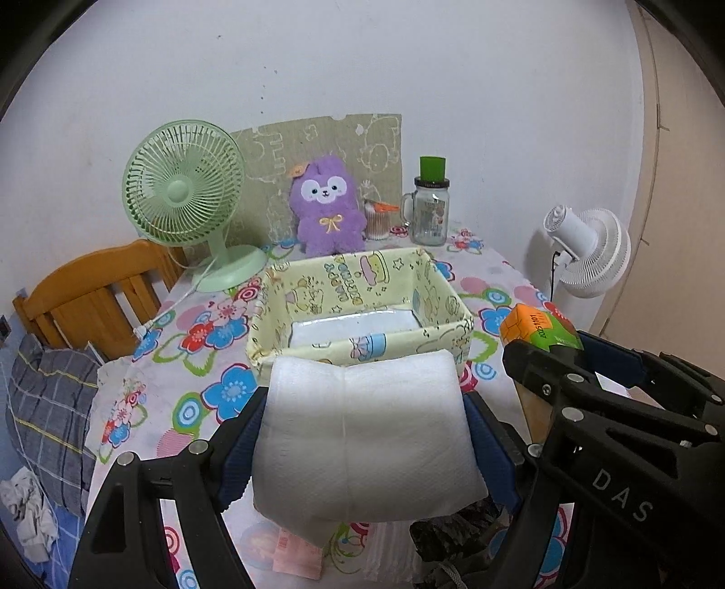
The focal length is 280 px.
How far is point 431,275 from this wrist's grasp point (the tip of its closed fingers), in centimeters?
20.6

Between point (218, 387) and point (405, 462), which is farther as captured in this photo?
point (218, 387)

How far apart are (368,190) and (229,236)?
1.158 ft

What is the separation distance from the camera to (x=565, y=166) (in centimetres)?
62.2

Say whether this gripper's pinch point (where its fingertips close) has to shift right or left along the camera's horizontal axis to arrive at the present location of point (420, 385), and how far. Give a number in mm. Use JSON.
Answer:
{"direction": "right", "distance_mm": 23}

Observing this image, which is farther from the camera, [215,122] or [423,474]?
[215,122]

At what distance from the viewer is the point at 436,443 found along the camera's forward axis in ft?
0.30

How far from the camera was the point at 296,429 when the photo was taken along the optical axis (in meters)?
0.10

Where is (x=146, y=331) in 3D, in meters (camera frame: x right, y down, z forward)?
(-0.395, 0.026, 0.387)

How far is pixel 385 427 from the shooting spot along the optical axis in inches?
3.82

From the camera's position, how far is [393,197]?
62.9 centimetres

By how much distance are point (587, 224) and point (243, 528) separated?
990 mm

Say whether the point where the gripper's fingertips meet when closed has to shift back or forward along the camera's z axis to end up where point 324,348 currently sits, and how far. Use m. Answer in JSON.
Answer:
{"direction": "forward", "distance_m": 0.081}

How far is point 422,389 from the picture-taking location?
108mm

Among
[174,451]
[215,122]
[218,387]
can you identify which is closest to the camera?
[174,451]

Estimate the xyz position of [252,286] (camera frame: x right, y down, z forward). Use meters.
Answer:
(-0.210, -0.056, 0.484)

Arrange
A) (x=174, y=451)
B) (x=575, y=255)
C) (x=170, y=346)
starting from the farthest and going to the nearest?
(x=575, y=255) → (x=170, y=346) → (x=174, y=451)

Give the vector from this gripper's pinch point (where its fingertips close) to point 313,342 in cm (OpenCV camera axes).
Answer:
(-6.6, -0.3, 21.6)

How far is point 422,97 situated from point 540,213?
517 millimetres

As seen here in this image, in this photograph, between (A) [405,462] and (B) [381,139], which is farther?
(B) [381,139]

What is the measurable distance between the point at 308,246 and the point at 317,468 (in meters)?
0.49

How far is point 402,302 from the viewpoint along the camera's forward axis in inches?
14.94

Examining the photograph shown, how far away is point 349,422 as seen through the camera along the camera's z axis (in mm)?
99

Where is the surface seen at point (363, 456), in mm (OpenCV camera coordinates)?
(-1, 49, 89)

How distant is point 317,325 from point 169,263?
476 mm

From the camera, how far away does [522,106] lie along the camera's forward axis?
0.50 m

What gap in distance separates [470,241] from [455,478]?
0.59 metres
